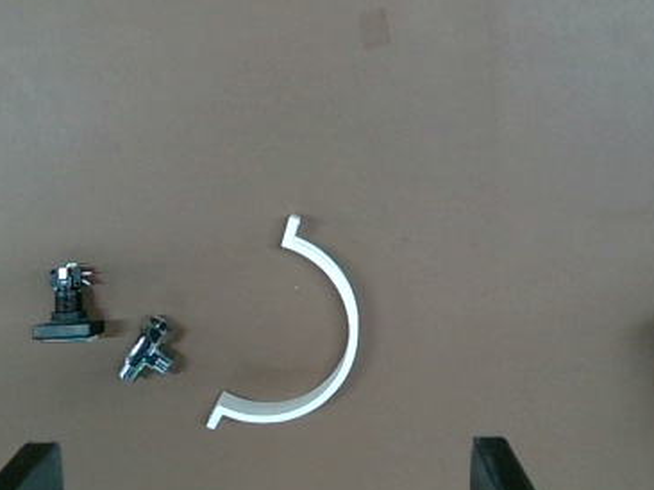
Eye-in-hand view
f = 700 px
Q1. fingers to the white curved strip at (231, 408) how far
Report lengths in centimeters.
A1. 44.3 centimeters

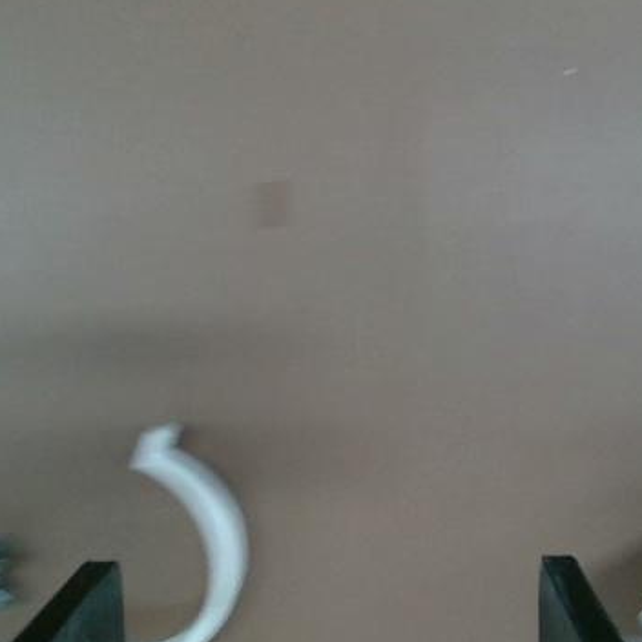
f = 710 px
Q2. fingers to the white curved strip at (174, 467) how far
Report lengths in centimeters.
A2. 34.8 centimeters

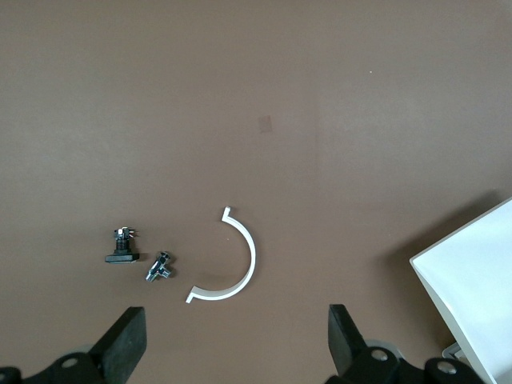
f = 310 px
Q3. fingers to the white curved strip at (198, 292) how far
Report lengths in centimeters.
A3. 44.7 centimeters

